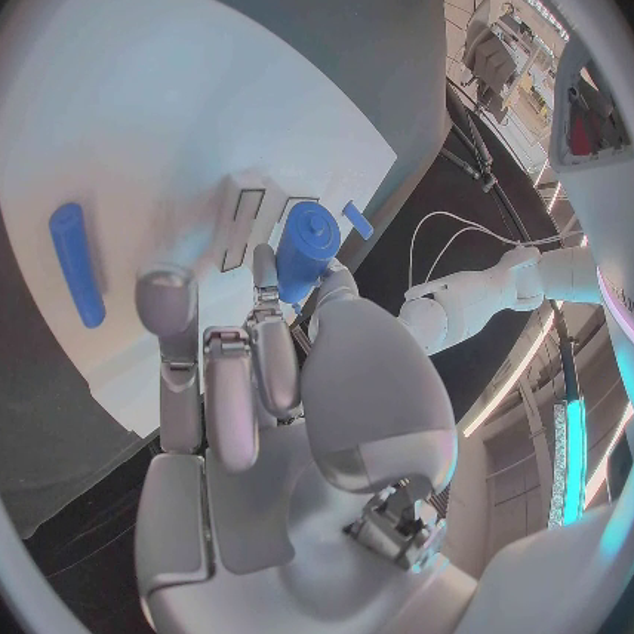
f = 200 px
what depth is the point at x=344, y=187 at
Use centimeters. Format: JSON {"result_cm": 19.9}
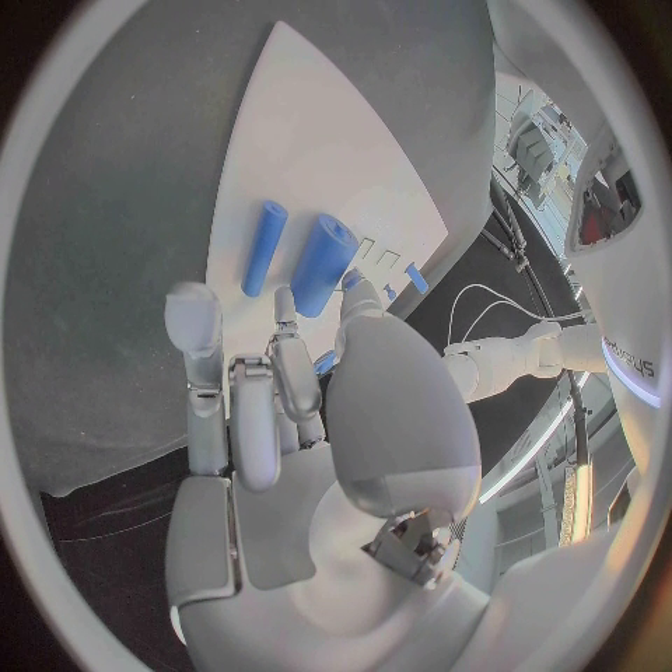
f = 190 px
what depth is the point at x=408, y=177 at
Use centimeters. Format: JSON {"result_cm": 13.6}
